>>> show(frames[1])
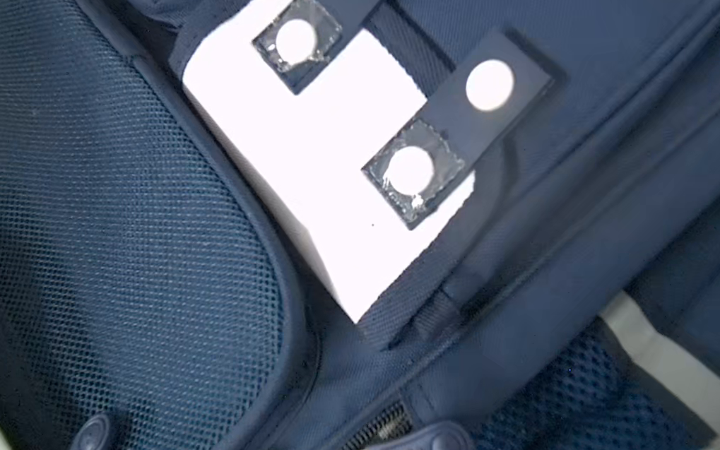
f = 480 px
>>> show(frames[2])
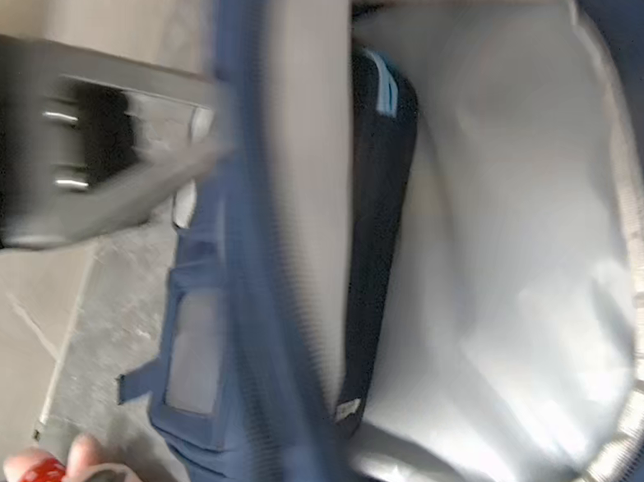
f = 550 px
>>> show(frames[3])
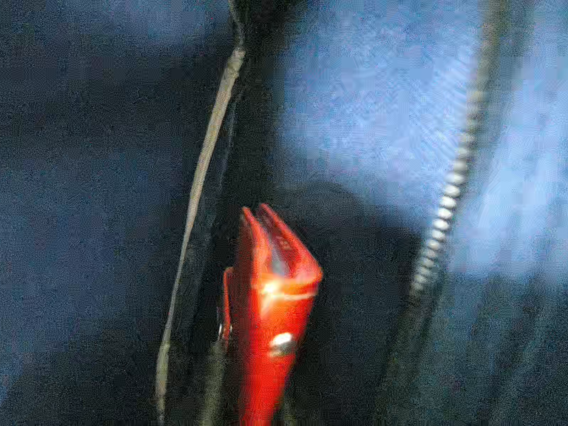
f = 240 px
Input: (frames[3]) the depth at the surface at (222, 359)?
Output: Approximately 7.6 cm
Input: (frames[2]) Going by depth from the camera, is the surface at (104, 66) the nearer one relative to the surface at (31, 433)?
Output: Yes
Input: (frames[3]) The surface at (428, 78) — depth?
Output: Approximately 6.2 cm
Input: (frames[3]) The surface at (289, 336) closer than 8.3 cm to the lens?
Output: Yes
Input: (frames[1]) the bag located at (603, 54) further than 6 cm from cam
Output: Yes
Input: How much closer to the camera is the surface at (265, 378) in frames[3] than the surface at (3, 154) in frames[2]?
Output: 13.1 cm
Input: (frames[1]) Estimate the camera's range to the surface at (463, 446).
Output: Approximately 12.4 cm
